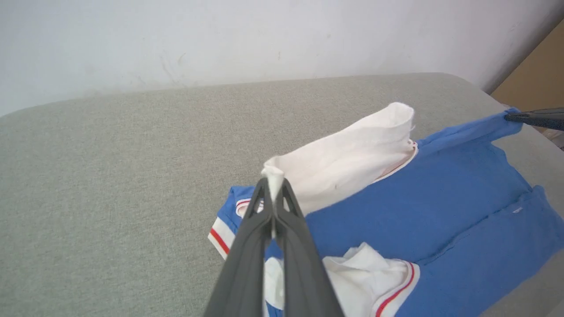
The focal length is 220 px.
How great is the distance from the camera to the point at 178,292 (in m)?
0.181

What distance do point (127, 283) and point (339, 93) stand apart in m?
0.401

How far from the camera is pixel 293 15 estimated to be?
1.600 ft

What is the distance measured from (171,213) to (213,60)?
40.8 cm

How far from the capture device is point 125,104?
332mm

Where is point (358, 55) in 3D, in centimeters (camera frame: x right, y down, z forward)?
(22.7, -28.4, 63.0)

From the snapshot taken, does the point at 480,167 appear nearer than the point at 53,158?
No

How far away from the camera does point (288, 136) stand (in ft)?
1.024

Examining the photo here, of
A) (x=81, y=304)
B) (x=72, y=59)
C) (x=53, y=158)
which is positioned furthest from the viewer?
(x=72, y=59)

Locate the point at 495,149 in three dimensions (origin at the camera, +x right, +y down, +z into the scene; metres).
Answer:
(0.358, -0.005, 0.346)

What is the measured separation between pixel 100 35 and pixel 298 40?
16.38 inches

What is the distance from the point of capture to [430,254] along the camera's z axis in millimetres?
231

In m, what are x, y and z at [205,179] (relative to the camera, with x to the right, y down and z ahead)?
(-0.087, 0.032, 0.252)

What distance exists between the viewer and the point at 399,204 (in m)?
0.264

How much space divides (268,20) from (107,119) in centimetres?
37.5

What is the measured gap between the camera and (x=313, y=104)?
37.2 centimetres

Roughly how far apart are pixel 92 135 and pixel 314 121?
31.3 cm

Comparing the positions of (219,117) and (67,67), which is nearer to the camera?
(219,117)

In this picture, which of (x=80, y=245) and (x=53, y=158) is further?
(x=53, y=158)

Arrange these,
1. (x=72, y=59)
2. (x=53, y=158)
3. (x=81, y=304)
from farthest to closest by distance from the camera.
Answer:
(x=72, y=59) > (x=53, y=158) > (x=81, y=304)

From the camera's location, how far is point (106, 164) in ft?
0.833

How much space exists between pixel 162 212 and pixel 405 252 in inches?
10.17

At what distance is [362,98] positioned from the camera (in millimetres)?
412
